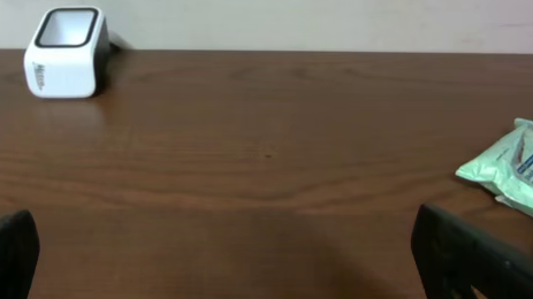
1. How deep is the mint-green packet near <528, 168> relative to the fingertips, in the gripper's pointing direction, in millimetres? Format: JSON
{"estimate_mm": 208}
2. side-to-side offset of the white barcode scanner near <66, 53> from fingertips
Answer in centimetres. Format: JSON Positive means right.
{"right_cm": -18.9}
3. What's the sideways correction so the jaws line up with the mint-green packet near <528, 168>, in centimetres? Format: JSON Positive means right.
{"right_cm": 27.5}
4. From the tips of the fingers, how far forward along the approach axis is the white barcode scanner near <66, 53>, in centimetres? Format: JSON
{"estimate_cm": 36.8}
